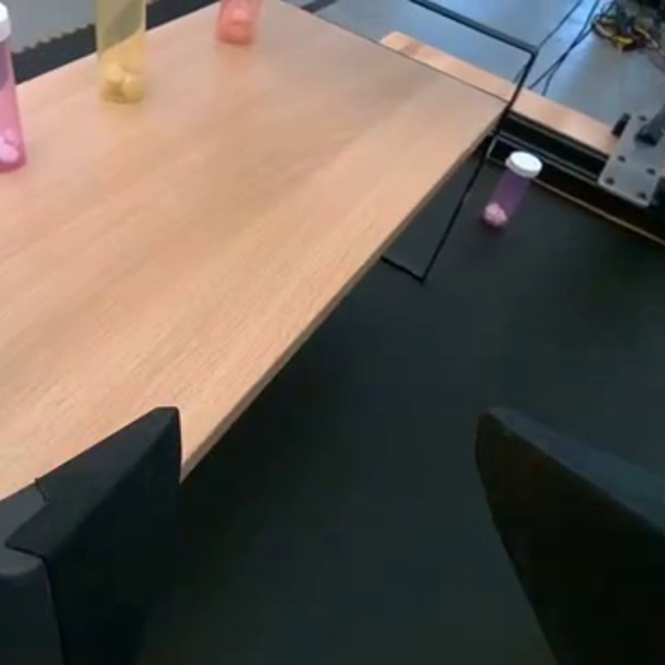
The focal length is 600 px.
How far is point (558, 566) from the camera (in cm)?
8.0
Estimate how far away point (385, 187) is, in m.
0.29
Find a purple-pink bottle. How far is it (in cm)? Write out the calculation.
Location: (525, 165)
Opposite edges: (493, 225), (529, 154)
Span in pixels = sqrt((529 - 493)**2 + (225 - 154)**2) = 80 px
Actual span ~ 6.5 cm
Distance = focal length * actual span / span in pixels = 600 * 6.5 / 80 = 48.8 cm
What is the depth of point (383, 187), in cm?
28.9
